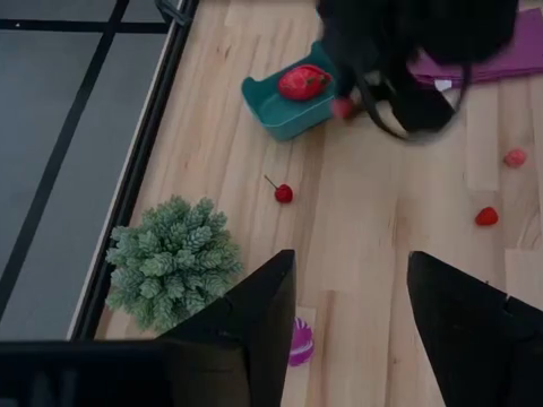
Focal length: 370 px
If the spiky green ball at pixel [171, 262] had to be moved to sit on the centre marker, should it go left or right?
right

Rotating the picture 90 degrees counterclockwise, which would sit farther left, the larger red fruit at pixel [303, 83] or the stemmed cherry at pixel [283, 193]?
the larger red fruit

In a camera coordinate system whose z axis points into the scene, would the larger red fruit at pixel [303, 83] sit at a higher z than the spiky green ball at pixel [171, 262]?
yes

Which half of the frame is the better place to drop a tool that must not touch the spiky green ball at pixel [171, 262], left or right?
right

